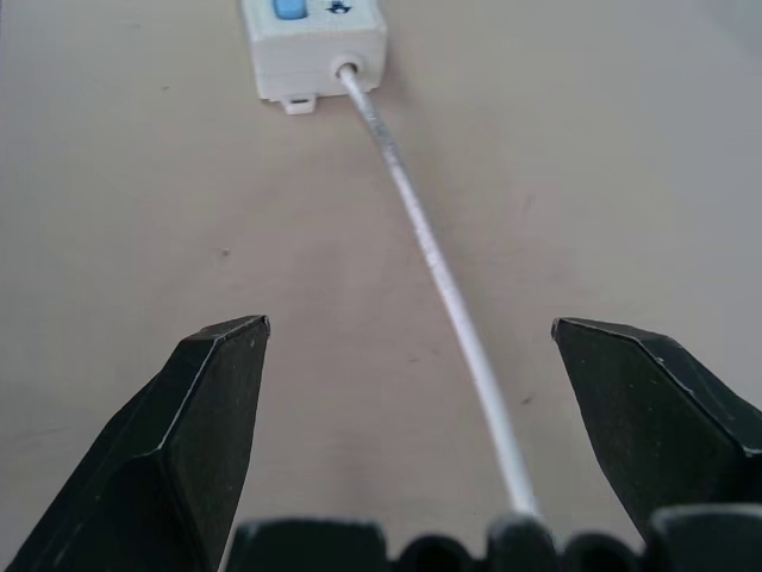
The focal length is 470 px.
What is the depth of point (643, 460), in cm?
7.1
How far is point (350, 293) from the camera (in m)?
0.174
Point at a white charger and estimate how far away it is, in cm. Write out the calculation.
Pixel: (303, 41)
Edge pixels: (251, 57), (385, 57)
Apparent span = 385 - 251 = 134 px
True span ~ 5.5 cm
Distance = focal length * true span / apparent span = 470 * 5.5 / 134 = 19.3 cm
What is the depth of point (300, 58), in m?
0.192
